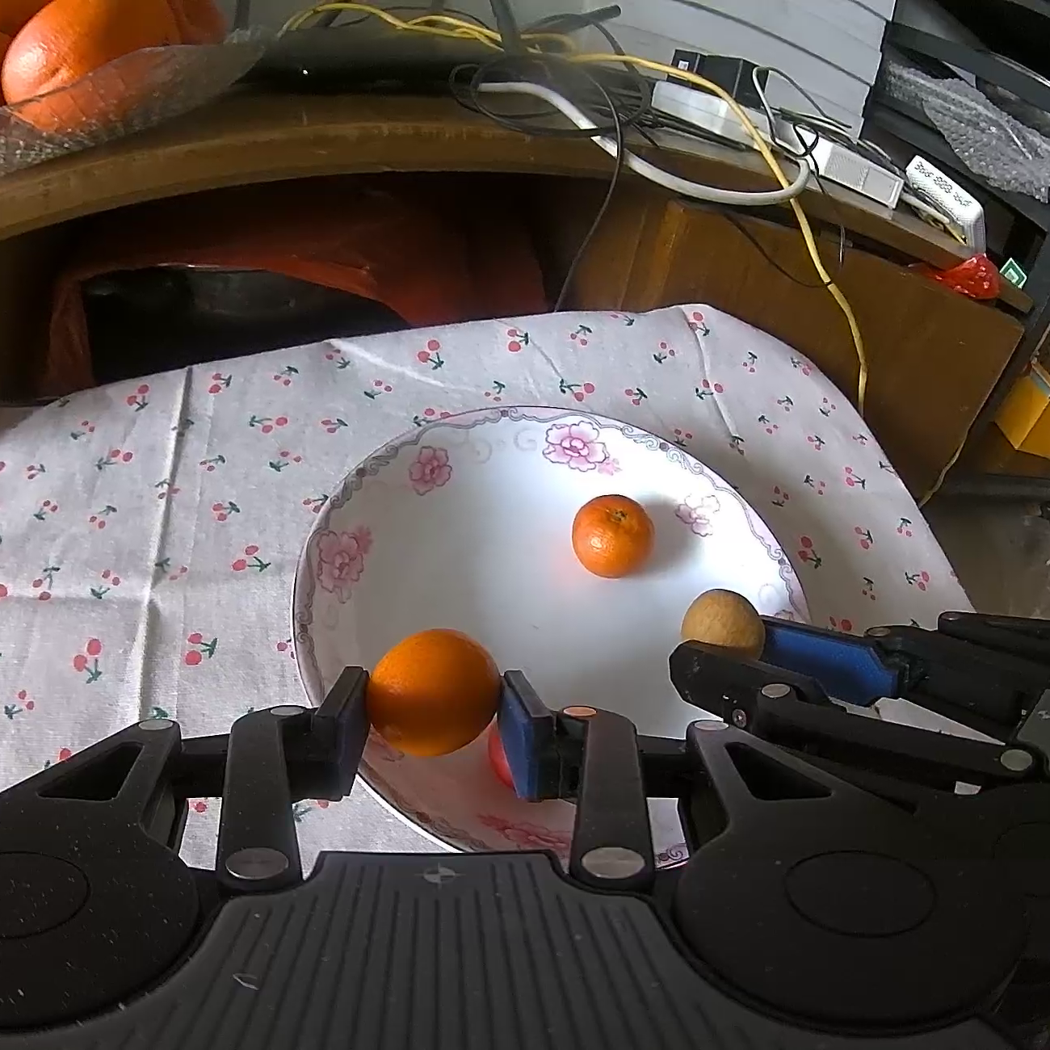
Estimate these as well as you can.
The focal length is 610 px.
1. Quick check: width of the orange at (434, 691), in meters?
Approximately 0.034 m
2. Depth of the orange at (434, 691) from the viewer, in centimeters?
Approximately 14.0 cm
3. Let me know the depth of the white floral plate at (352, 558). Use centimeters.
Approximately 21.1 cm
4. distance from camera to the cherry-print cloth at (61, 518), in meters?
Approximately 0.238 m
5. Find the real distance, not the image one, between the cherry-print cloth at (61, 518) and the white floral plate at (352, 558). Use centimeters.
Approximately 14.6 cm
